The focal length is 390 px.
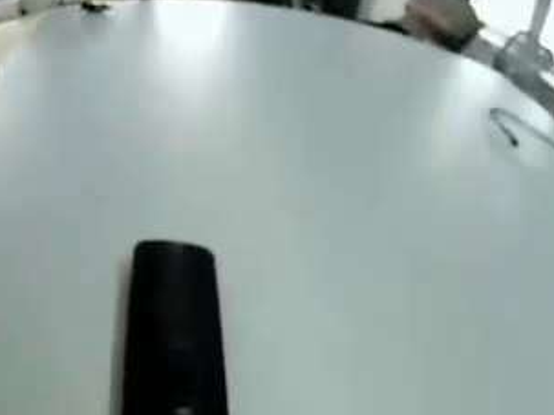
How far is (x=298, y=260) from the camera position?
19.4 centimetres

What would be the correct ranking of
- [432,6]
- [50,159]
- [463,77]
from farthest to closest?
[432,6], [463,77], [50,159]

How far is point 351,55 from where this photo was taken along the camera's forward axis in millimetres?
527

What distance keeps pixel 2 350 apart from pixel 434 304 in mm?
211

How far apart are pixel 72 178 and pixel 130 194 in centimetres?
4.0

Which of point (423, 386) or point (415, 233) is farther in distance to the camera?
point (415, 233)

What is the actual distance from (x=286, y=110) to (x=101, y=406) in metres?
0.269

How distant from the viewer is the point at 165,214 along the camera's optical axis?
196mm

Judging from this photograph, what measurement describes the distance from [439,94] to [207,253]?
18.71 inches

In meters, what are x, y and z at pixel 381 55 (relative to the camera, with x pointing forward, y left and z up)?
(0.581, -0.179, 0.246)

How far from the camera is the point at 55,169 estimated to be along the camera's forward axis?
0.207 meters

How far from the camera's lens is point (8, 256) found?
151 millimetres

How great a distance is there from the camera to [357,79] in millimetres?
443

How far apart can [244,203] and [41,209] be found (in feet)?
0.367

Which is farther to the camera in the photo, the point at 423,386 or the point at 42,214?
the point at 42,214

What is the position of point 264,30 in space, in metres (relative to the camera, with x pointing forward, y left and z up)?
(0.540, 0.003, 0.266)

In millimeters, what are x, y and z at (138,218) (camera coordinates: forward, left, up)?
(189, 71, -5)

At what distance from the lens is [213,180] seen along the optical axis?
0.227 m

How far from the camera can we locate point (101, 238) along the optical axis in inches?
6.84

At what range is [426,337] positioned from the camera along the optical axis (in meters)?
0.178

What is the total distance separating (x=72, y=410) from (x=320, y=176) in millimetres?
200

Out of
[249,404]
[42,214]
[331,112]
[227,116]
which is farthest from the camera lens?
[331,112]

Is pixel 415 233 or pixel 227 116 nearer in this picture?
pixel 415 233
